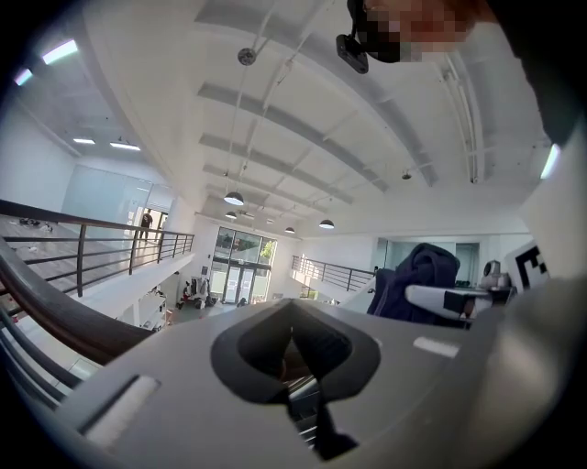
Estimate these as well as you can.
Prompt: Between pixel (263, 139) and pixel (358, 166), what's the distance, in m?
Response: approximately 2.42 m

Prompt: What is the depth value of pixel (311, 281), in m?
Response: approximately 5.93 m

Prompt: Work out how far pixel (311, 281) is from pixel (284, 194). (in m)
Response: approximately 3.88 m

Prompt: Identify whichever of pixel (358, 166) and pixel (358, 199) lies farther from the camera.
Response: pixel (358, 199)

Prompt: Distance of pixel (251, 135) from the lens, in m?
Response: approximately 2.80 m

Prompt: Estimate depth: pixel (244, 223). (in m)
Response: approximately 6.57 m

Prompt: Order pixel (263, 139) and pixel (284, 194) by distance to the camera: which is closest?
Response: pixel (263, 139)

